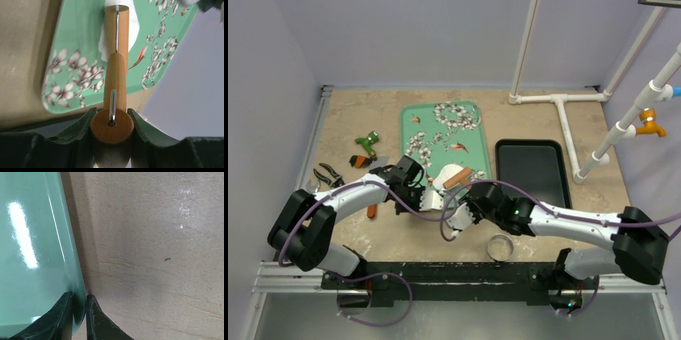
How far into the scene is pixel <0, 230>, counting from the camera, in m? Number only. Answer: 0.127
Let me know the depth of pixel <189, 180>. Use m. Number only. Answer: 0.120
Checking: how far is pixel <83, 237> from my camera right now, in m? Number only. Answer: 0.133
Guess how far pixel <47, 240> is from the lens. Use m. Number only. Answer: 0.132
